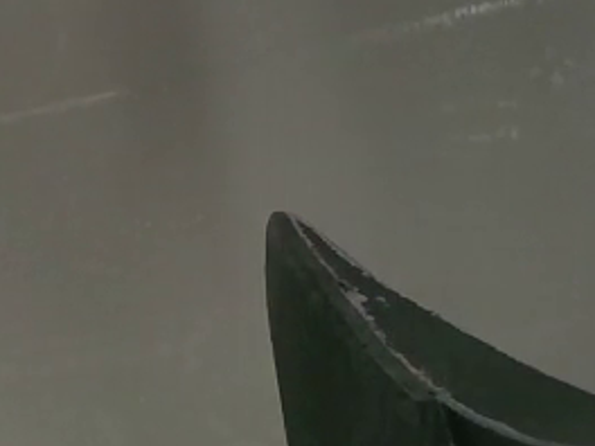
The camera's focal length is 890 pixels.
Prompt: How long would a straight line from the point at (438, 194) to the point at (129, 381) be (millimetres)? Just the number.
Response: 104

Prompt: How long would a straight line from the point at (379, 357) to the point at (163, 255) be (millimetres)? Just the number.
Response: 167

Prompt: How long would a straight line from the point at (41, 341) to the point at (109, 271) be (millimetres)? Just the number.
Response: 31

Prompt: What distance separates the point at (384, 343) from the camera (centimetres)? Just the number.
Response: 9.6

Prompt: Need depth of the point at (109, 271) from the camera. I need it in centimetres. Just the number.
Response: 25.4

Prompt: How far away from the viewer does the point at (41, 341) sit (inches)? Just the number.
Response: 10.3

